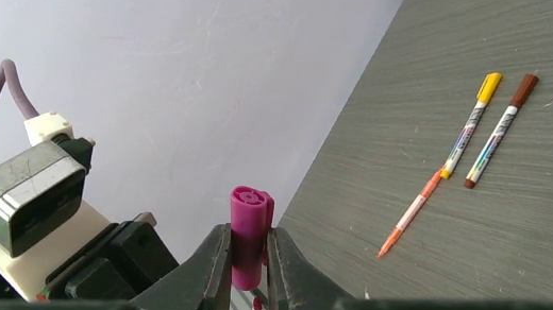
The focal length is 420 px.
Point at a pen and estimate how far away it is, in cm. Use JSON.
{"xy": [530, 80], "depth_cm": 44.3}
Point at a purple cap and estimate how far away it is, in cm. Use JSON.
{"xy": [251, 204], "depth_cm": 13.2}
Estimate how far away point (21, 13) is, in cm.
67.7
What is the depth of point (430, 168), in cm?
52.2
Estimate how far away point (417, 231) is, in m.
0.49
